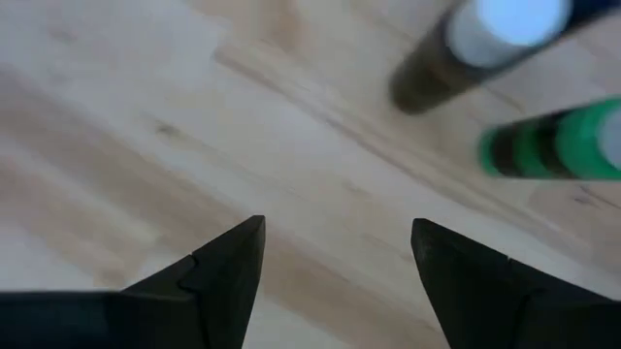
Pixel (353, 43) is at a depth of 19.5 cm.
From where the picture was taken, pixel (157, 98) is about 19.5 cm away.
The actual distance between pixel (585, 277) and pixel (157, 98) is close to 29.1 cm.
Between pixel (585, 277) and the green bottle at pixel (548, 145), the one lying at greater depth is pixel (585, 277).
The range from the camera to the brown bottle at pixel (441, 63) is 12.7 cm.
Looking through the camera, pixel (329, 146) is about 19.6 cm away.
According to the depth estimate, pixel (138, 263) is 19.6 cm from the camera.
